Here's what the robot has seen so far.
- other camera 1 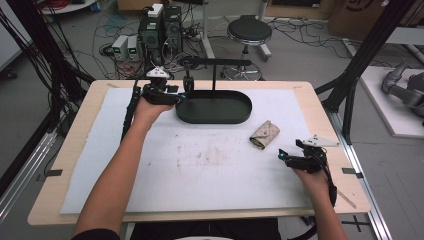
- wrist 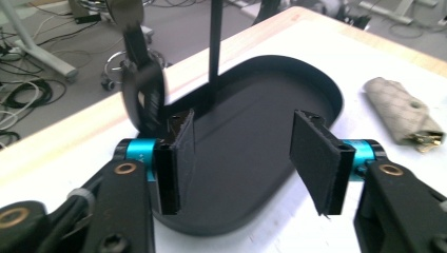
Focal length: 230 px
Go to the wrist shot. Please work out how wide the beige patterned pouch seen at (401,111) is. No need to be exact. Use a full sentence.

Width-wise, the beige patterned pouch seen at (401,111) comes in at 2 in.

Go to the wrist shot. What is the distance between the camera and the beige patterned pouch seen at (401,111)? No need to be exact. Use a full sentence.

The beige patterned pouch seen at (401,111) sits 12 in from the camera.

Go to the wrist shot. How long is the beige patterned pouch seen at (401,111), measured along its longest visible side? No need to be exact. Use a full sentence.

Lengthwise, the beige patterned pouch seen at (401,111) comes in at around 5 in.

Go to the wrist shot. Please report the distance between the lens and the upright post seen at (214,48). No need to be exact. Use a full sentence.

Along the camera's viewing axis, the upright post seen at (214,48) is 10 in out.

